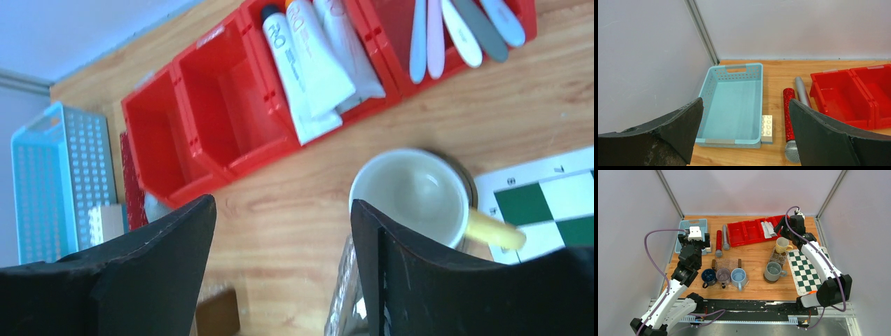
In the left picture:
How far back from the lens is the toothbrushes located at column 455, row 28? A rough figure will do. 0.27 m
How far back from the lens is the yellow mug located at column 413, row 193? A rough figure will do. 0.25 m
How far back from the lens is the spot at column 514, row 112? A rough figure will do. 0.29 m
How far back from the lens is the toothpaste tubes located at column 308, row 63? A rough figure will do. 0.29 m
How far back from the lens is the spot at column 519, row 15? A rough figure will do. 0.25 m
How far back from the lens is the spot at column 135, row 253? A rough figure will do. 0.08 m
